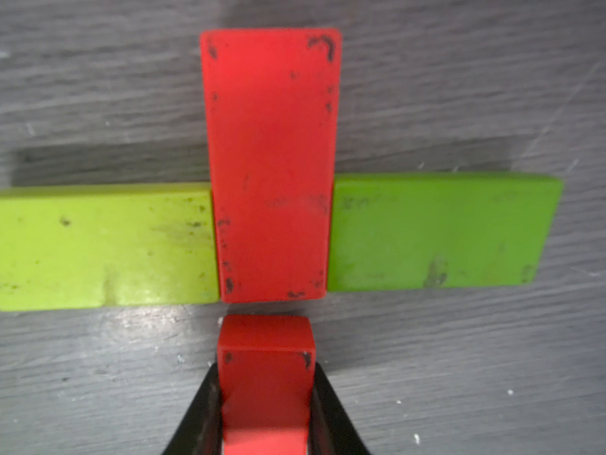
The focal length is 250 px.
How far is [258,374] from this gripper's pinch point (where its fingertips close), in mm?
23

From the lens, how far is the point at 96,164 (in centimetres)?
6.5

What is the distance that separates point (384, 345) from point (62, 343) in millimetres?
116

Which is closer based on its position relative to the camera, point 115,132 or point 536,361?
point 115,132

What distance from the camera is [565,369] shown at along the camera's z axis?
11.5 centimetres

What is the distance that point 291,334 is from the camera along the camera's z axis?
0.259 ft

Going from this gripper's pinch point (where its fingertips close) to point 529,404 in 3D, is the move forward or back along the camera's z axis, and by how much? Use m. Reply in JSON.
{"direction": "forward", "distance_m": 0.025}

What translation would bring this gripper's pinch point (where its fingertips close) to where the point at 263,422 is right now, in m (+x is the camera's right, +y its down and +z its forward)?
(0.000, 0.005, -0.017)

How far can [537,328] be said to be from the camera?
10.7 centimetres

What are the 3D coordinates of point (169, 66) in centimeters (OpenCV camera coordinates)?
(-3.4, -3.9, 6.2)

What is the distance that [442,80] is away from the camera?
7.5 centimetres

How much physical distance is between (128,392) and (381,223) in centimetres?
10.7

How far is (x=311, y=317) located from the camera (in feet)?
0.298

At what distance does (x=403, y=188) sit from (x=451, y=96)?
3.0 cm

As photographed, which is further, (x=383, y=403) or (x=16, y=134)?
(x=383, y=403)

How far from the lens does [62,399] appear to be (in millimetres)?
85

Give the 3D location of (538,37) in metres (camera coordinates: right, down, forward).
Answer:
(0.060, -0.046, 0.076)

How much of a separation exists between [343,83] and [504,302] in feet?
0.298

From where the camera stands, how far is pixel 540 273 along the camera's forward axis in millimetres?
100

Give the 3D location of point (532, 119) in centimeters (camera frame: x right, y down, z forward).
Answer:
(6.4, -2.9, 8.2)

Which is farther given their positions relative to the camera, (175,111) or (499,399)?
(499,399)

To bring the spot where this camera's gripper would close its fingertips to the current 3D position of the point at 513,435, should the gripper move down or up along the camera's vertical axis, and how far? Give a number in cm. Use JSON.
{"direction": "down", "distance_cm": 3.3}

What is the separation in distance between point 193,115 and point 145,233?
3.2cm

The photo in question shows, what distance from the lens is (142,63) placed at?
0.198 feet

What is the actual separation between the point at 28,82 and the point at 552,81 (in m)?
0.140
